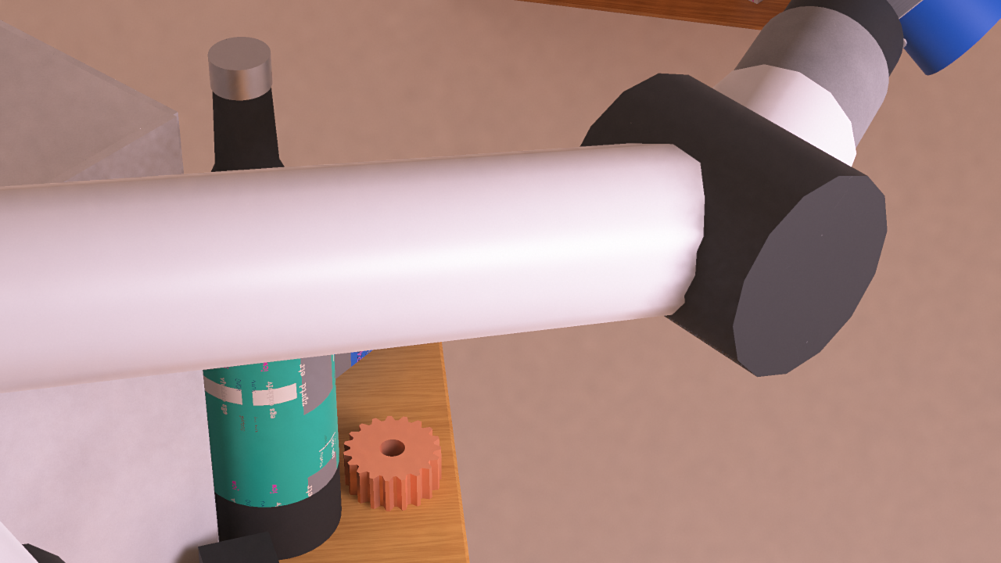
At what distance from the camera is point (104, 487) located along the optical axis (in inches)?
45.45

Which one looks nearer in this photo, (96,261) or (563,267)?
(96,261)

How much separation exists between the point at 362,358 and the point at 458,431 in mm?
1177

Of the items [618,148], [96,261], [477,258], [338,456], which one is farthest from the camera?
[338,456]

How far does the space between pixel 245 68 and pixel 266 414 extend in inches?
7.77

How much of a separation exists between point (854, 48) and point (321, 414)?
36.0 cm

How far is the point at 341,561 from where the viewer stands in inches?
50.11

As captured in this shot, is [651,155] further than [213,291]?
Yes

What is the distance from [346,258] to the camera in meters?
0.850

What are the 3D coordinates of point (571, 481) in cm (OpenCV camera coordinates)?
(7.6, 21.5, 251.7)

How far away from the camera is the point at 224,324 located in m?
0.829

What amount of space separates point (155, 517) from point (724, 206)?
405 millimetres

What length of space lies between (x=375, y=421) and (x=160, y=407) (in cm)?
19.3

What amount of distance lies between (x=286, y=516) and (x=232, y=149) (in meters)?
0.225

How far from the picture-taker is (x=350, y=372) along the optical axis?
1.399 m

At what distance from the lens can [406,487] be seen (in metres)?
1.297

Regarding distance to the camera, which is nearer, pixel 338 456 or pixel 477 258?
pixel 477 258

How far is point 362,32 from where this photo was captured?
3236mm

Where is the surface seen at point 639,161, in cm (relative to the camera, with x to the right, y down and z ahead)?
(5.6, -4.8, 93.6)

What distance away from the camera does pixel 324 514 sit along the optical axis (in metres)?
1.273

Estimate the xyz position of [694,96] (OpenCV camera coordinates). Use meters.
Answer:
(0.081, -0.077, 0.977)

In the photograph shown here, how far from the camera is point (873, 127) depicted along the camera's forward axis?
3.056 m

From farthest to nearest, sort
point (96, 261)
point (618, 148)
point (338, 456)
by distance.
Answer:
point (338, 456), point (618, 148), point (96, 261)
